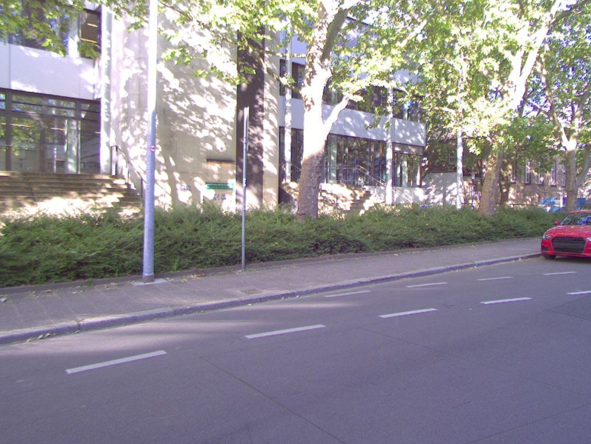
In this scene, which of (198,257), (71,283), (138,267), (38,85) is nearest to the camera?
(71,283)

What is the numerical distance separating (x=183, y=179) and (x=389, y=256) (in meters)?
8.88

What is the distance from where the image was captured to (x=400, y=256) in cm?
1180

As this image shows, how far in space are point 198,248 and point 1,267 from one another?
332 centimetres

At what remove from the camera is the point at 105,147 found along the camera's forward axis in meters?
16.3

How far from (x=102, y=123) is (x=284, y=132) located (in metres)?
8.14

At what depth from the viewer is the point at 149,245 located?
802 cm

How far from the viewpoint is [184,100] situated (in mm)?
17005

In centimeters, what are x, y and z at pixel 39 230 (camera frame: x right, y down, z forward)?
(-445, 15, 800)

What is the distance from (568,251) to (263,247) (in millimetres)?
8476

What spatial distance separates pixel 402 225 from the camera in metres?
13.4

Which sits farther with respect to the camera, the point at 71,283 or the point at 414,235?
the point at 414,235

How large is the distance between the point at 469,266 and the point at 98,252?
27.6 ft

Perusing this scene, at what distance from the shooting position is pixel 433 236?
13715 millimetres

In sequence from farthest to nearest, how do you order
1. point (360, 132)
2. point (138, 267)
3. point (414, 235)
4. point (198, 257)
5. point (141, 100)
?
point (360, 132) → point (141, 100) → point (414, 235) → point (198, 257) → point (138, 267)

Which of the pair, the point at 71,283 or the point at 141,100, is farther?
the point at 141,100

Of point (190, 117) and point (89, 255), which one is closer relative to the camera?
point (89, 255)

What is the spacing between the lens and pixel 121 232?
28.8 ft

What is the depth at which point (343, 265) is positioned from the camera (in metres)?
10.1

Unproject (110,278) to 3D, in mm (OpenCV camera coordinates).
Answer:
(-3144, 927, 7859)

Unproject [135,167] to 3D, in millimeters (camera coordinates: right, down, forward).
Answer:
(-5841, -1927, 16573)

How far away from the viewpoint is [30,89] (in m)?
18.1

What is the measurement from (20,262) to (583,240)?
12.9m
